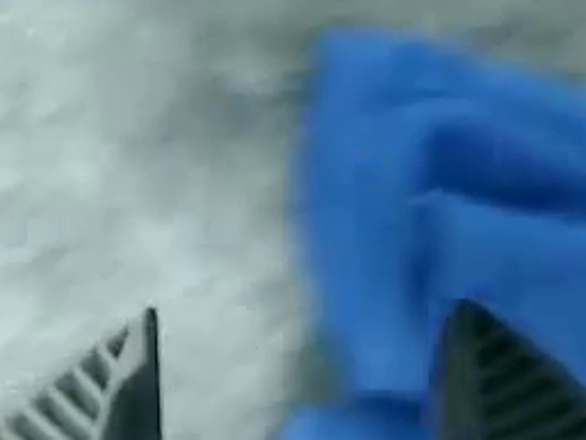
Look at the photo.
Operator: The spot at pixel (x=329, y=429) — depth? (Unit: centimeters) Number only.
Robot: 15.7
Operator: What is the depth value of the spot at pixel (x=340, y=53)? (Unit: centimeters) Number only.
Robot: 14.9
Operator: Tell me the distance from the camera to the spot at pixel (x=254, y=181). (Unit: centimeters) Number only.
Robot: 15.4
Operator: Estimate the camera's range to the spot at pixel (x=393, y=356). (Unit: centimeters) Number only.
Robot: 15.1
